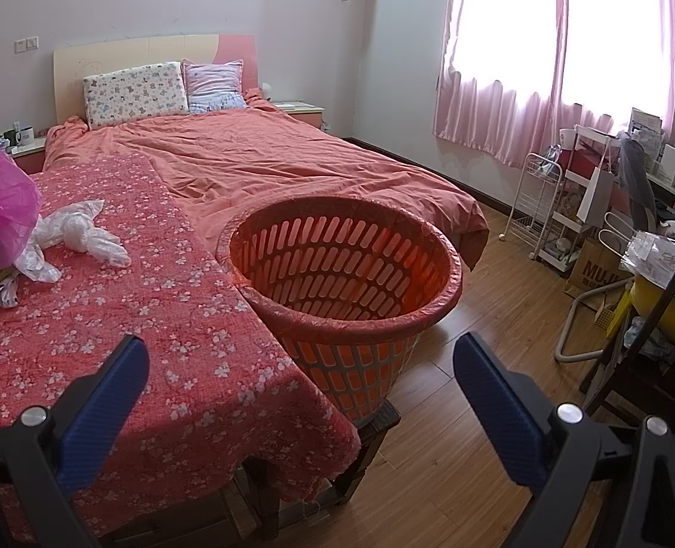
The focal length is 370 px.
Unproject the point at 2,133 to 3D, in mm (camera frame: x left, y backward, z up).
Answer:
(2225, -1535, 882)

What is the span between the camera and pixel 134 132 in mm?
1710

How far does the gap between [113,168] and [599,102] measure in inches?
95.91

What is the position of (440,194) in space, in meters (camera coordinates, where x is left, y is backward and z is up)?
(-0.378, -1.278, 0.281)

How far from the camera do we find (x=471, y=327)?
1.448 metres

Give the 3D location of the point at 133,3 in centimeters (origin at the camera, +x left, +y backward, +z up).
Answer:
(134.7, -168.4, 180.9)

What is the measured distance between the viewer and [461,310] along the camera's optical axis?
152.9 centimetres

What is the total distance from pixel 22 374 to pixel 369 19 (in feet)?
11.834

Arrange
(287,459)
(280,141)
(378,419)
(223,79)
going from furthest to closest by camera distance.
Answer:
(223,79), (280,141), (378,419), (287,459)

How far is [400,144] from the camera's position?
3.048 metres

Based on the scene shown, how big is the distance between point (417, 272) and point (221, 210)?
2.181 ft

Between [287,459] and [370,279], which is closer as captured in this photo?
[287,459]

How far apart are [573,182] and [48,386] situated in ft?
7.251

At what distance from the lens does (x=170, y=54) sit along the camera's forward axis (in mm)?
1995

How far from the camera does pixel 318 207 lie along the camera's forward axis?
1.740ft

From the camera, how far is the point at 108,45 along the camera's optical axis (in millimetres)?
1697

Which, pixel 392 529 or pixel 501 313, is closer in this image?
pixel 392 529

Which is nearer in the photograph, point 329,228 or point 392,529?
point 329,228

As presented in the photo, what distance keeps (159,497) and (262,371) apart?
143 millimetres

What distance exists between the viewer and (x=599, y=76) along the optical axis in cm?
156.0

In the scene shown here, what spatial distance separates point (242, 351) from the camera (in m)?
0.221

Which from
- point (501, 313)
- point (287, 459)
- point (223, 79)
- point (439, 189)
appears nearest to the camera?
point (287, 459)

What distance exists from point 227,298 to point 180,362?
0.070m
